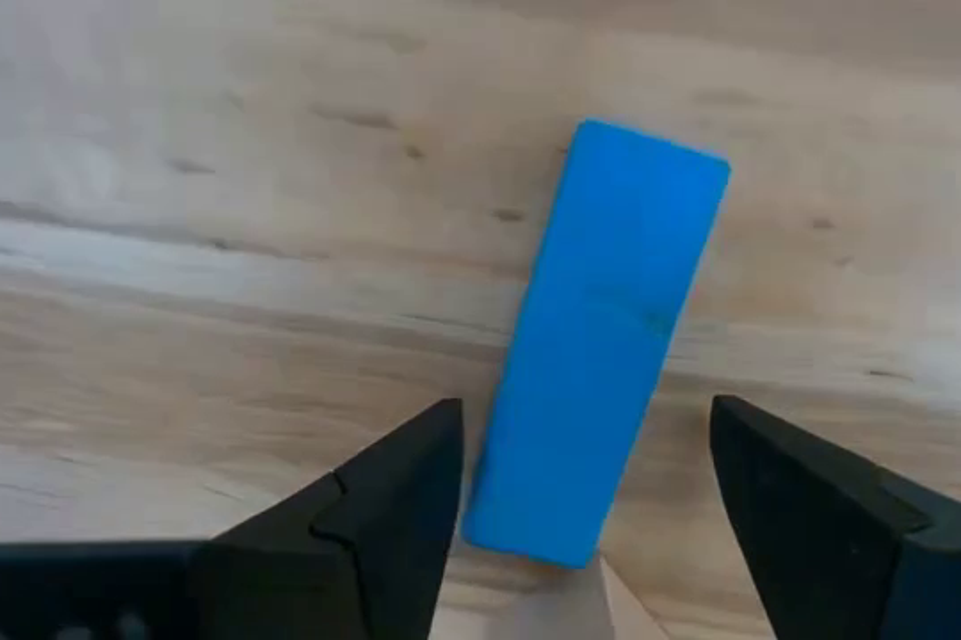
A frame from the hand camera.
Question: How far do I shift left or right to line up with the blue bar block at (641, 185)? [centimetres]
Answer: right by 0.6 cm

Question: In the gripper's camera frame: up or down to point at the blue bar block?
Answer: up

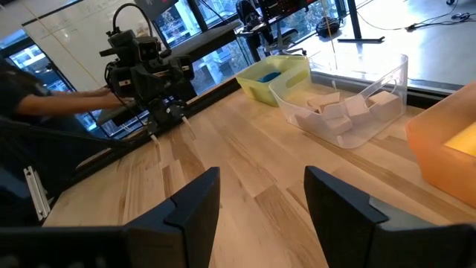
Question: How far do I shift left or right to line up with the orange bin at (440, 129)? [centimetres]
Answer: right by 20.5 cm

